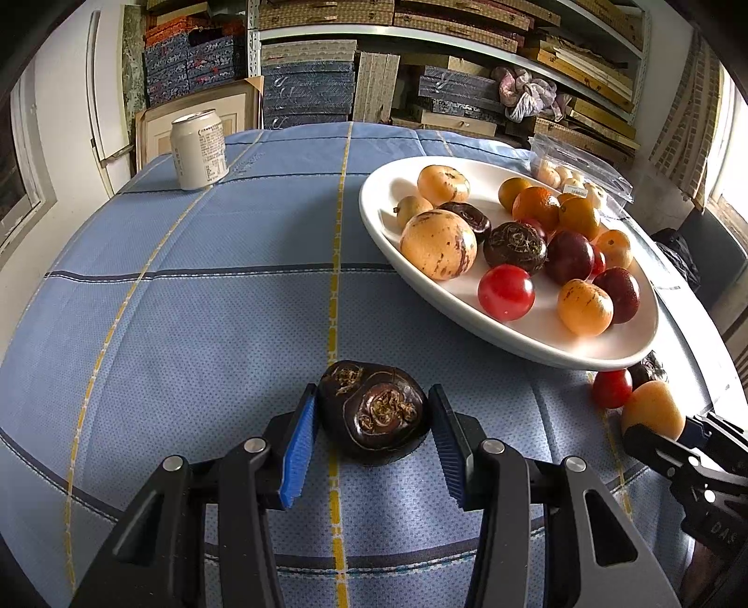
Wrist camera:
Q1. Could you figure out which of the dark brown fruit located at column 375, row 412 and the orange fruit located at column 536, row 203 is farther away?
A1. orange fruit

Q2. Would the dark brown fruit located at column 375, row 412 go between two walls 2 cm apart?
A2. No

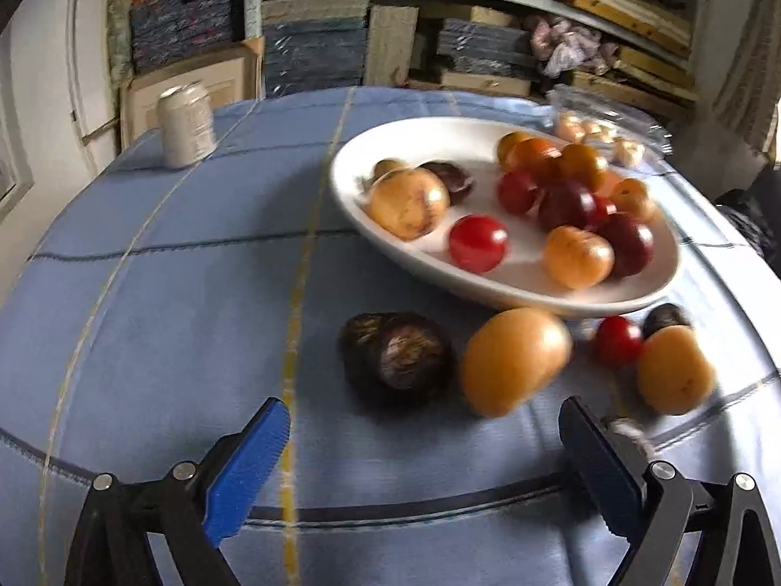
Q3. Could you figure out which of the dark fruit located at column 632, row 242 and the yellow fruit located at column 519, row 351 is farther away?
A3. dark fruit

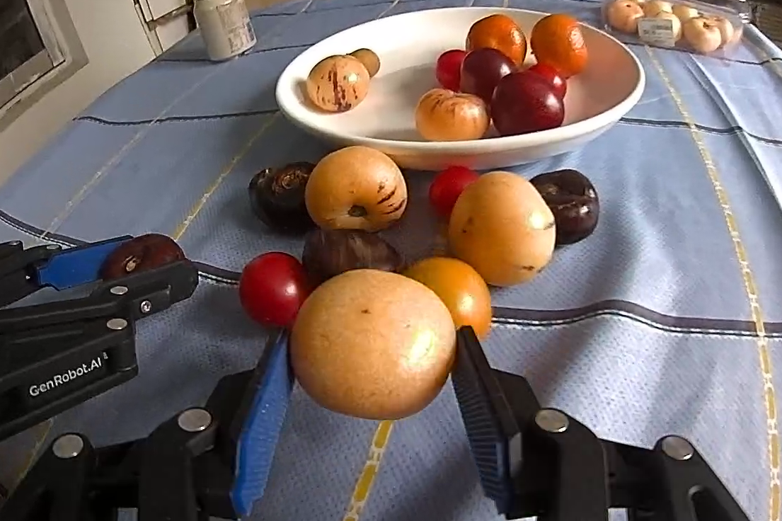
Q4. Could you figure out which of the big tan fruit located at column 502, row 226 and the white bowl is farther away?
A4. white bowl

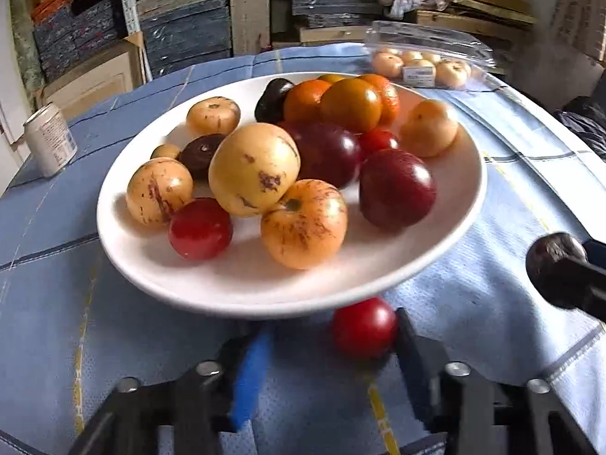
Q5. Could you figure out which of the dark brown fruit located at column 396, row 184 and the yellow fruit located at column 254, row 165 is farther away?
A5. dark brown fruit

